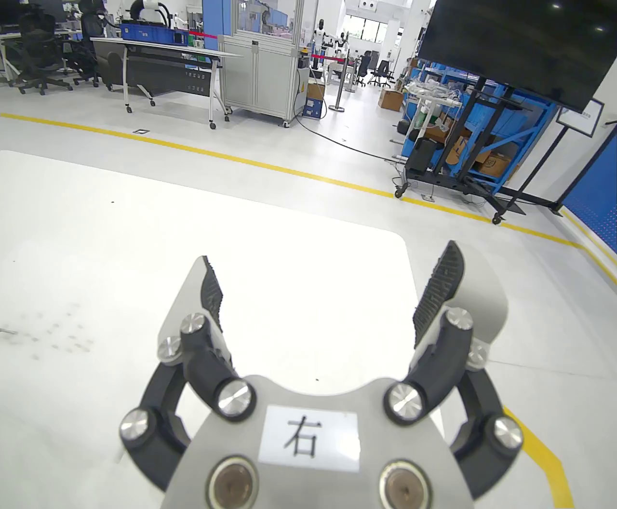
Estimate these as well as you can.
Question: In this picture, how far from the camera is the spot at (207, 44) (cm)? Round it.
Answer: The z-distance from the camera to the spot at (207, 44) is 269 centimeters.

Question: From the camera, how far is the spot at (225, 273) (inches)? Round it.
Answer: Measured from the camera, the spot at (225, 273) is 14 inches away.

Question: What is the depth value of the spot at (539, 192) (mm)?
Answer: The spot at (539, 192) lies at roughly 2492 millimeters from the camera.

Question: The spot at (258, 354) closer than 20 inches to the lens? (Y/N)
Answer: Y

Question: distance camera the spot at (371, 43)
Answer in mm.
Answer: The distance from the camera to the spot at (371, 43) is 5162 millimeters.

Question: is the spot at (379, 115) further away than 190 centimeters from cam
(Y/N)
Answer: Y

